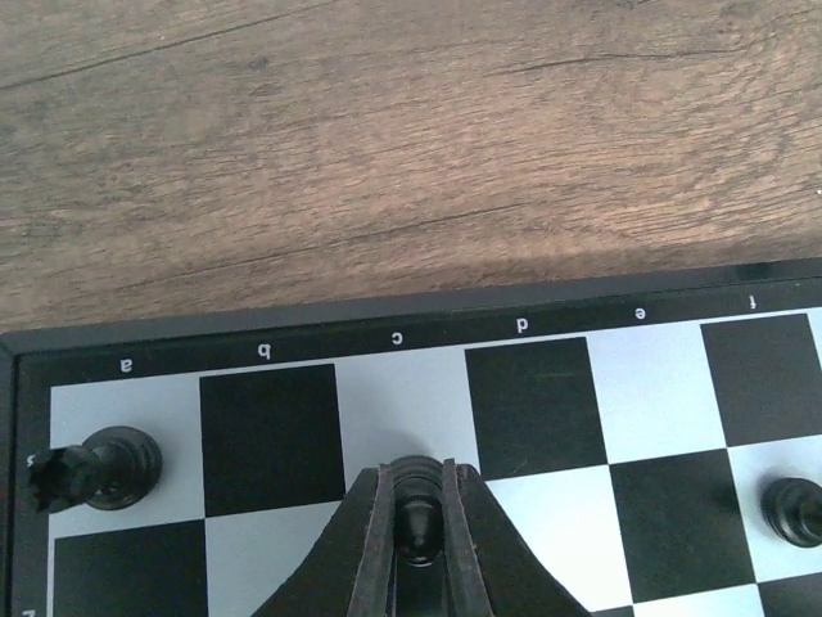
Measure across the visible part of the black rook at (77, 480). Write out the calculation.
Actual size ≈ 2.6 cm
Endpoints: (33, 496), (161, 452)
Size in pixels = sqrt((161 - 33)^2 + (496 - 452)^2) = 135 px
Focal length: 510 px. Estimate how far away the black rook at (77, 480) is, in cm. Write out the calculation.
Depth = focal length * actual size / size in pixels = 510 * 2.6 / 135 = 9.8 cm
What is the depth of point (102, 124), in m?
0.145
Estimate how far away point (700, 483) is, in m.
0.123
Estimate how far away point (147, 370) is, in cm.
11.7
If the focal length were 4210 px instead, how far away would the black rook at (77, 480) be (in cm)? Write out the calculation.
Depth = focal length * actual size / size in pixels = 4210 * 2.6 / 135 = 81.1 cm
